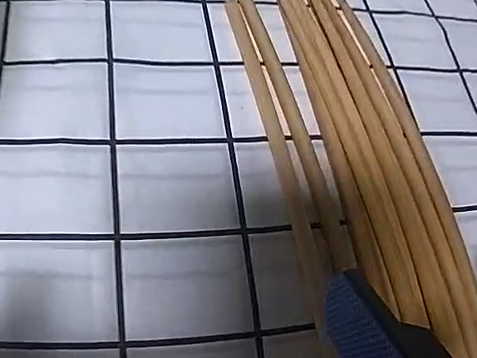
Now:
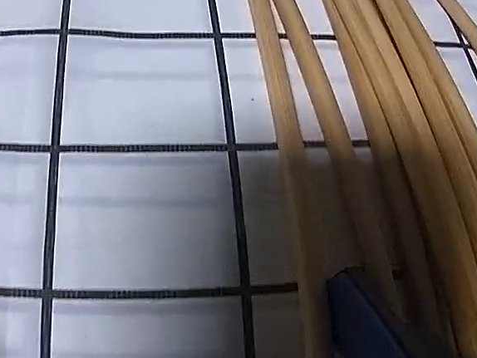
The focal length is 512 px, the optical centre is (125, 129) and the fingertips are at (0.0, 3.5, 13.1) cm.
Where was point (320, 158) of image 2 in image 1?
[290, 149]
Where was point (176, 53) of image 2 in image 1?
[187, 76]
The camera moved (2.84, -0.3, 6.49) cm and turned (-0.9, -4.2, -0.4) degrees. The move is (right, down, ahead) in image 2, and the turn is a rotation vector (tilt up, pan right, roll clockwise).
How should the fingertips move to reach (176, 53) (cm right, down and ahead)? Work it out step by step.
Match in image 1: (187, 76)
Lens distortion: small
Corrected for the turn = (187, 76) rotated by (0.9, 4.2, 0.4) degrees = (226, 68)
Parallax in x = 226 − 176 = 50 px
Pixels from centre = 226 − 125 = 101 px
Depth = (focal length × move right − pixels from centre × move ahead) ÷ parallax = (512 × 2.84 − 101 × 6.49) ÷ 50 = (1454.08 − 655.49) ÷ 50 = 798.59 ÷ 50 = 16.0 cm
Right of the camera = (x − centre x) × depth ÷ focal length = (176 − 125) × 16.0 ÷ 512 = 1.6 cm
Down from the camera = (y − centre y) × depth ÷ focal length = (53 − 129) × 16.0 ÷ 512 = -2.4 cm
Offset = (right, down, depth) − fingertips = (1.6, -2.4, 16.0) − (0.0, 3.5, 13.1) = (1.6, -5.9, 2.9) cm
Between the fingers? no
